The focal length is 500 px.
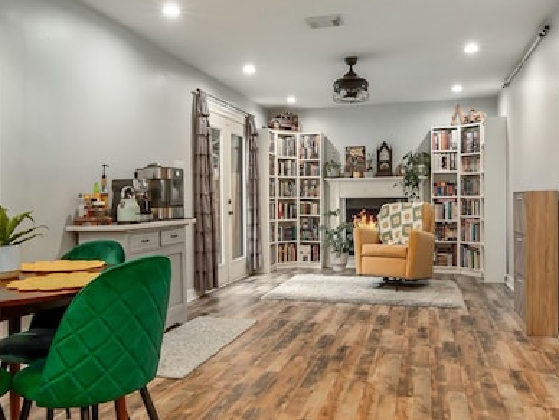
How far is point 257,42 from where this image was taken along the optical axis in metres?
4.86

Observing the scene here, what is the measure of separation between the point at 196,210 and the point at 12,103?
2516mm

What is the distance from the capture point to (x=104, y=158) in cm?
412

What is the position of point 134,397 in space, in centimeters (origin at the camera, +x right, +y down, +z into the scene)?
(-79, 102, 278)

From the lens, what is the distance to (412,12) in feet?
13.3

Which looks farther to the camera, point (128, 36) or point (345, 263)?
point (345, 263)

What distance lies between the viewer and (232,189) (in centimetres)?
679

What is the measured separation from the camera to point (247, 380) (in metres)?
2.96

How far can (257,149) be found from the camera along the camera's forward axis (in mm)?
7381

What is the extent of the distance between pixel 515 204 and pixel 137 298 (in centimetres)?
385

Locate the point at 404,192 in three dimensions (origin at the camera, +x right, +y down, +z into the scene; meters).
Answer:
(1.87, -0.26, 7.49)

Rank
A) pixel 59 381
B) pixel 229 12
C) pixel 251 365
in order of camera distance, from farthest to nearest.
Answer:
pixel 229 12 → pixel 251 365 → pixel 59 381

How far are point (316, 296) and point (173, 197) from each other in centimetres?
195

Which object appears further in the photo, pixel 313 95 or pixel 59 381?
pixel 313 95

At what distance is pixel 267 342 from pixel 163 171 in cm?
166

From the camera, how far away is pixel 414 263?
567 centimetres

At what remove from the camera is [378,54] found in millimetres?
5233

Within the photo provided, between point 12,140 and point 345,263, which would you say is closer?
point 12,140

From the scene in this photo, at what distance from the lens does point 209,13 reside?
4.10 m

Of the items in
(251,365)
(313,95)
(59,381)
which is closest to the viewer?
(59,381)

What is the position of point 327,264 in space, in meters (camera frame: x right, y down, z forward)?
(0.76, 0.85, 7.86)

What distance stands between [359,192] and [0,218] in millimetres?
6278

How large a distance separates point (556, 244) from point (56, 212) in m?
3.66
